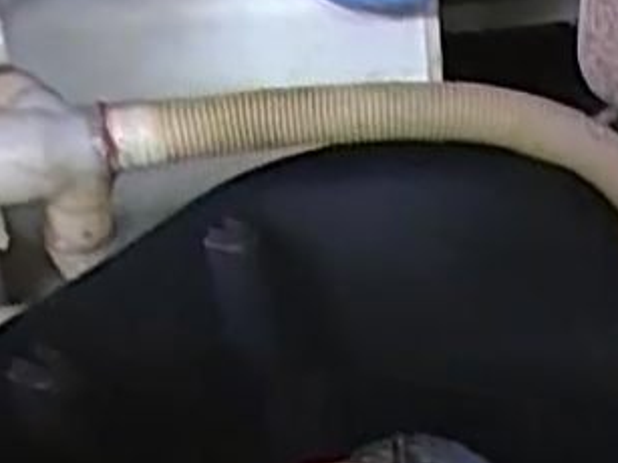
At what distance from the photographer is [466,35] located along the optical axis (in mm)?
1216

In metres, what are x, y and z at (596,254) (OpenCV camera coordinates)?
(0.162, 0.013, 0.706)

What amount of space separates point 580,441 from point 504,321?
9.9cm

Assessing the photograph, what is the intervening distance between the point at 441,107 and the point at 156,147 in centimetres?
14.8

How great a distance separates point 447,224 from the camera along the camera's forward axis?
0.73 meters

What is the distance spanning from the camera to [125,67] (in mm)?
1036

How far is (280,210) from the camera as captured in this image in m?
0.75

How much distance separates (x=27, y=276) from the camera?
3.240 feet

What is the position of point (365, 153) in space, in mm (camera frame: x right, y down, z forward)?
(32, -43, 719)

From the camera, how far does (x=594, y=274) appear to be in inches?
28.10

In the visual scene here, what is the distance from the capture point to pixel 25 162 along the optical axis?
655 millimetres

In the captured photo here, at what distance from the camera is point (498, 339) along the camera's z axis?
0.76 metres

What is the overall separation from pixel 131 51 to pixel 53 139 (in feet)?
1.23

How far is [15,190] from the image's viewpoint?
0.66 m

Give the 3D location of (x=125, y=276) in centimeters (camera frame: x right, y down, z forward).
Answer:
(-10.8, 2.8, 78.5)
